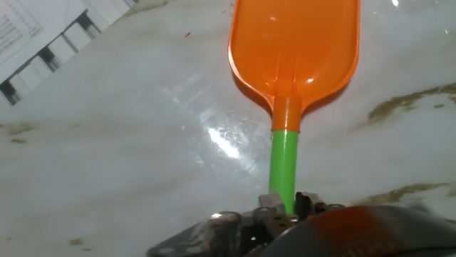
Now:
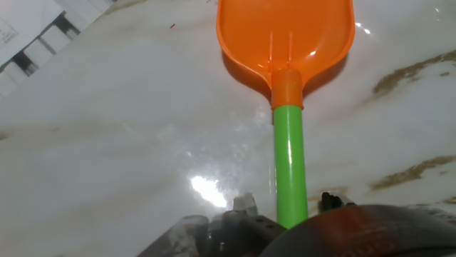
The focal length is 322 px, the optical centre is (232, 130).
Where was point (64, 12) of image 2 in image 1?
[86, 10]
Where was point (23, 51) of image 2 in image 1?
[47, 47]
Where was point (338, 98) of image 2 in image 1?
[335, 120]
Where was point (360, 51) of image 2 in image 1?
[362, 75]
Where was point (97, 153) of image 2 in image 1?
[113, 151]
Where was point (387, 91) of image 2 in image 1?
[382, 117]
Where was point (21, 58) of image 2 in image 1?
[46, 53]
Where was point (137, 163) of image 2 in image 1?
[147, 163]
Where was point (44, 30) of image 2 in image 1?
[67, 27]
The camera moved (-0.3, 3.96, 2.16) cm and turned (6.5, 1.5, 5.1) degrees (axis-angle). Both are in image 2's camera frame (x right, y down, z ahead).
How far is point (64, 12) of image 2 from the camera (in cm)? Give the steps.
Match in image 1: (86, 10)
Lens distortion: small
Without the rotation = (86, 10) rotated by (-6.5, -1.5, -5.1) degrees = (72, 62)
Shift in y = 62 - 12 = 50 px
Pixels from centre = 62 - 130 = -68 px
Depth = (focal length · move down - pixels from centre · move ahead) / shift = (322 · 3.96 - (-68) · 2.16) / 50 = (1275.12 - (-146.88)) / 50 = 1422 / 50 = 28.4 cm
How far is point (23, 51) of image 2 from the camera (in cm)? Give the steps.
Match in image 1: (47, 47)
Lens distortion: small
Without the rotation = (47, 47) rotated by (-6.5, -1.5, -5.1) degrees = (34, 101)
Shift in y = 101 - 51 = 50 px
Pixels from centre = 101 - 130 = -29 px
Depth = (focal length · move down - pixels from centre · move ahead) / shift = (322 · 3.96 - (-29) · 2.16) / 50 = (1275.12 - (-62.64)) / 50 = 1337.76 / 50 = 26.8 cm
